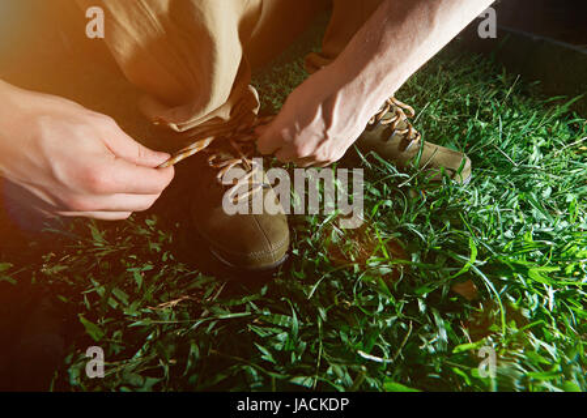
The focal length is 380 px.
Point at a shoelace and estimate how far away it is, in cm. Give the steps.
Position in the image: (229, 162)
Endpoints: (162, 163), (258, 165)
Size in the image = √((258 - 162)² + (165 - 163)²) = 96 px
Actual size ≈ 11.9 cm
Distance = focal length · actual size / size in the image = 380 · 11.9 / 96 = 47.1 cm
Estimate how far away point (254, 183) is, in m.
0.47
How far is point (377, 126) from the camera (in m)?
0.54
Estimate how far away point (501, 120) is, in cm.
61.6
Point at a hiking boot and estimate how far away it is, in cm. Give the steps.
Position in the image: (228, 225)
Endpoints: (205, 140), (267, 269)
Size in the image = √((267 - 205)² + (269 - 140)²) = 143 px
Actual size ≈ 17.1 cm
Distance = focal length · actual size / size in the image = 380 · 17.1 / 143 = 45.4 cm
